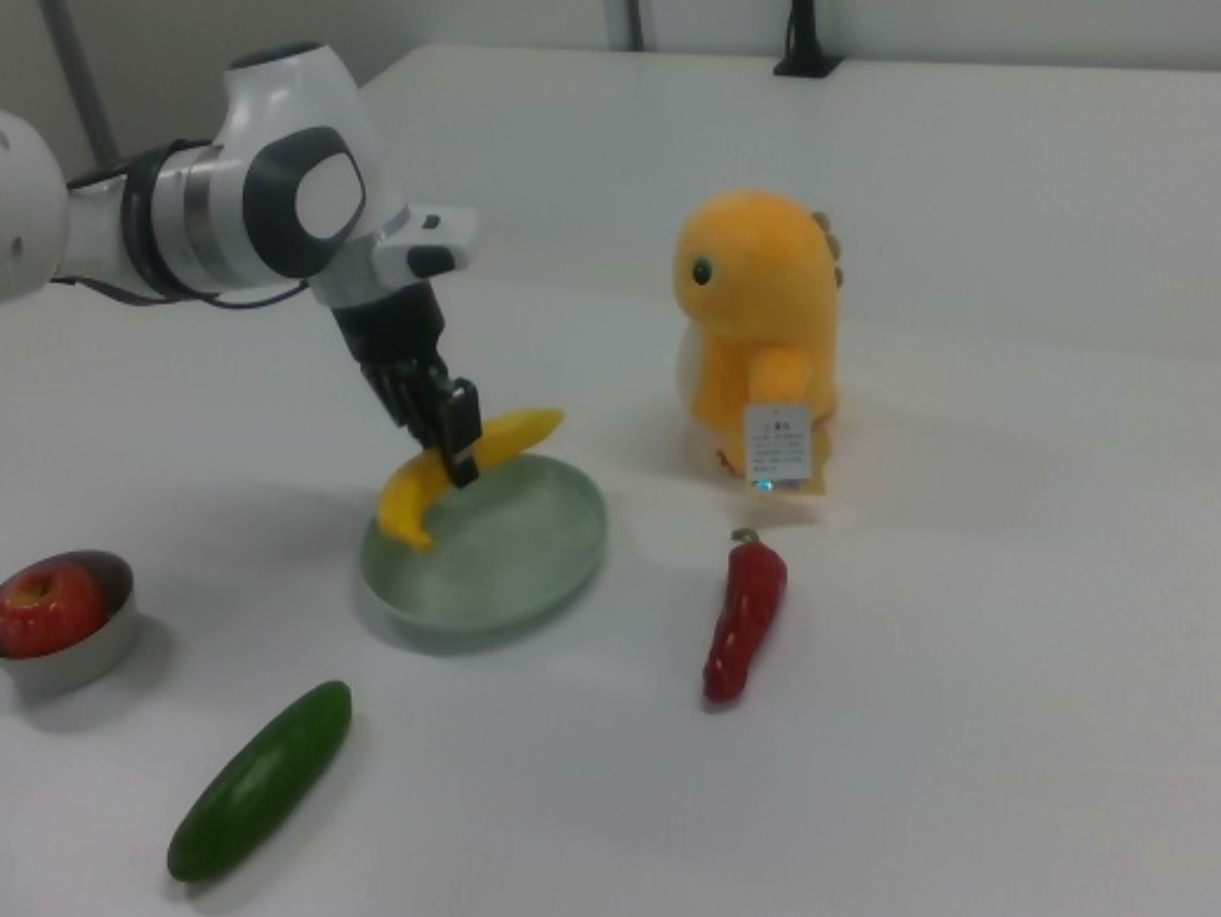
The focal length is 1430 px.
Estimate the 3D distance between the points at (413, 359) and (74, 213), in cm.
26.0
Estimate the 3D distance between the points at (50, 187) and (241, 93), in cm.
23.6
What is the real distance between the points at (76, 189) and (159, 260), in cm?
6.6
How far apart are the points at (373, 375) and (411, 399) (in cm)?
7.0
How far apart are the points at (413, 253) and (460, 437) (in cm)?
15.5
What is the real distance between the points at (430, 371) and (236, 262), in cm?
19.8
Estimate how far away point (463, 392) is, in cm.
104.0
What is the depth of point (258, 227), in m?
0.882
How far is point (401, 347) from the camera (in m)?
1.035
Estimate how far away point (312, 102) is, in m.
0.940
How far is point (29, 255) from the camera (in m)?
0.706
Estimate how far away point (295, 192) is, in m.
0.892
